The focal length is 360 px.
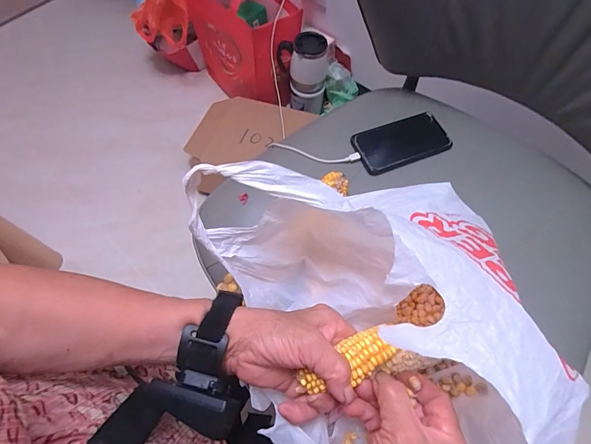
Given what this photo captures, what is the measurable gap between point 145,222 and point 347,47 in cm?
72.8

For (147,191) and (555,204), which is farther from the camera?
(147,191)

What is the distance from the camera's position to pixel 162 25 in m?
1.084

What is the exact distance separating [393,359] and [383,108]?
1.239 ft

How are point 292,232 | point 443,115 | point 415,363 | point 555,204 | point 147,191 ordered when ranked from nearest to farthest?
1. point 415,363
2. point 292,232
3. point 555,204
4. point 443,115
5. point 147,191

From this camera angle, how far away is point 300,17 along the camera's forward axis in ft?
3.085

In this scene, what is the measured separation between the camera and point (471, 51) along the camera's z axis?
0.504m

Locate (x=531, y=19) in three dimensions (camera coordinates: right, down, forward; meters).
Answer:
(0.284, -0.243, 0.433)

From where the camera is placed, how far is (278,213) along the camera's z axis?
35.8cm

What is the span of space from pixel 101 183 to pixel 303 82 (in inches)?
24.87

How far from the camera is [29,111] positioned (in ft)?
4.081

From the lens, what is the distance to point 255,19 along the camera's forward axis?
1.021m

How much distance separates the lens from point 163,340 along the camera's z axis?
27.1 cm

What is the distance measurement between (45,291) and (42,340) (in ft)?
0.110

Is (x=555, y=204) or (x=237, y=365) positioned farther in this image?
(x=555, y=204)

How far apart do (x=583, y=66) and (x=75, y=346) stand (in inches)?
22.97

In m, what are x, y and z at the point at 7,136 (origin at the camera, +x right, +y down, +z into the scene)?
(-0.946, -0.280, 1.188)

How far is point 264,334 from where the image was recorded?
10.52 inches

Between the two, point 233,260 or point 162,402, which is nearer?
point 162,402

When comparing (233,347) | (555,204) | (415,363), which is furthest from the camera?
(555,204)

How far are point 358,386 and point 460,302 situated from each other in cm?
11.1

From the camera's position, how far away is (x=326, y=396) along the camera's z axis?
283 millimetres

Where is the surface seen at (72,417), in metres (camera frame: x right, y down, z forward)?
(-0.154, 0.135, 0.250)
